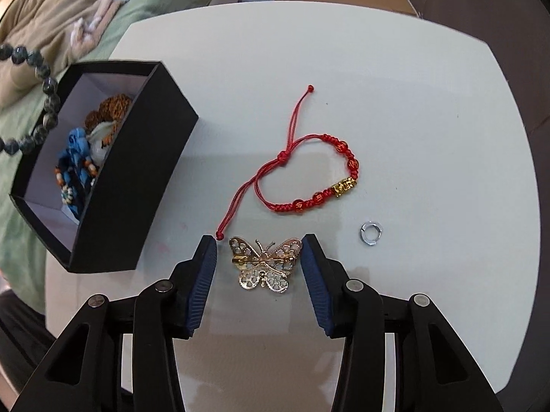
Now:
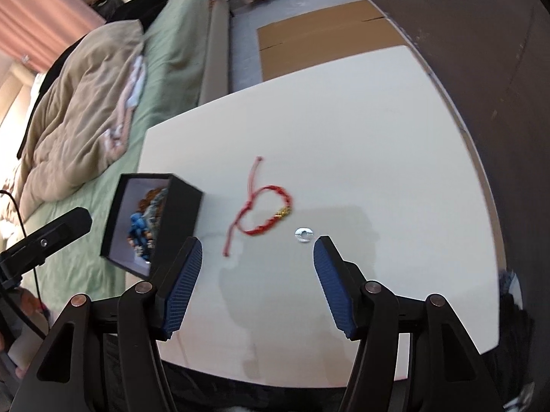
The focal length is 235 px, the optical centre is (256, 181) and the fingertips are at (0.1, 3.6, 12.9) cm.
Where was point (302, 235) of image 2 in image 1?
[369, 232]
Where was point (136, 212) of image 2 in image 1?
[78, 128]
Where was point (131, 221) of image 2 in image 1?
[68, 140]
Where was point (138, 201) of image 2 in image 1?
[87, 113]
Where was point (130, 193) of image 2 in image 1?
[79, 96]
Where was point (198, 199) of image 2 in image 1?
[190, 123]
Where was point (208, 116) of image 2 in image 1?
[228, 17]
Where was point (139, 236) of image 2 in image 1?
[76, 169]
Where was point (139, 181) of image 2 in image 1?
[97, 79]
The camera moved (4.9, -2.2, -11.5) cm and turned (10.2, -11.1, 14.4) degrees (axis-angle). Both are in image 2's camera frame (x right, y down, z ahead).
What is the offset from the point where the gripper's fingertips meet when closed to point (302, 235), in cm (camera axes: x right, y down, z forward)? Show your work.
Match in image 1: (369, 232)
Lens distortion: large, but it has little effect on this depth
With the camera's turn undone = (369, 232) rotated by (-10.2, 11.1, -14.4) degrees = (456, 245)
Shift in x = 456 − 302 = 154 px
Pixels from centre = 456 − 256 = 200 px
Depth = (focal length × move right − pixels from centre × move ahead) ÷ shift = (235 × 4.9 − 200 × (-11.5)) ÷ 154 = (1151.5 − (-2300)) ÷ 154 = 3451.5 ÷ 154 = 22.4 cm
Right of the camera ≈ 4.5 cm
Down from the camera ≈ 5.3 cm
Offset = (right, down, depth) − fingertips = (4.5, 5.3, 22.4) − (0.1, 3.6, 12.9) = (4.4, 1.7, 9.5) cm
If I closed now, would that point be between the fingertips? no
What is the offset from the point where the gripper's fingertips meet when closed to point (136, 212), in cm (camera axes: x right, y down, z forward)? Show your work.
Match in image 1: (78, 128)
Lens distortion: too large to triangulate
Depth by eye ≈ 29.5 cm
Right of the camera ≈ -16.7 cm
Down from the camera ≈ 4.3 cm
Offset = (right, down, depth) − fingertips = (-16.7, 4.3, 29.5) − (0.1, 3.6, 12.9) = (-16.8, 0.7, 16.6) cm
If I closed now, would that point be between the fingertips? no
